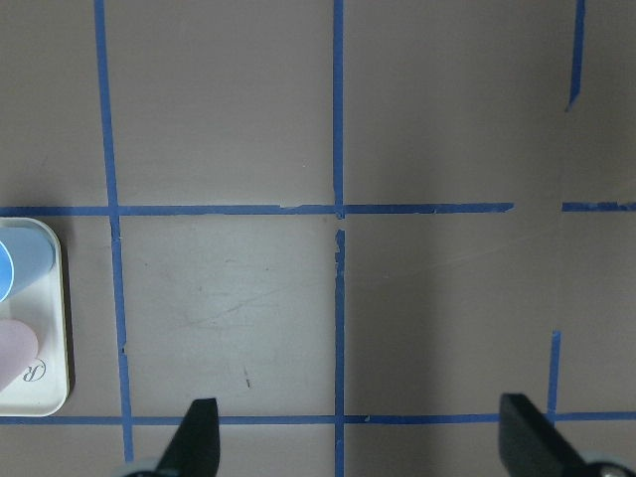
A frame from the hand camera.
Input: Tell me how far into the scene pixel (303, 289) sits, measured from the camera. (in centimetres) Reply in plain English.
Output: Approximately 50.7cm.
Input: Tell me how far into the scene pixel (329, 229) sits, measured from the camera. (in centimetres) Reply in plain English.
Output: Somewhere near 49.8cm.
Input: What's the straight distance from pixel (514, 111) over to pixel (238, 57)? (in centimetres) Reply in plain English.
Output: Around 29.1cm, point to point.
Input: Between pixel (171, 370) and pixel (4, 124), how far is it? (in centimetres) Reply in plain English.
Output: Straight line: 31.7cm.
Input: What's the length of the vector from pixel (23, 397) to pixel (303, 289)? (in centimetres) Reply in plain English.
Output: approx 34.1cm
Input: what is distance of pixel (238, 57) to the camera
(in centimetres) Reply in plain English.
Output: The depth is 47.3cm.
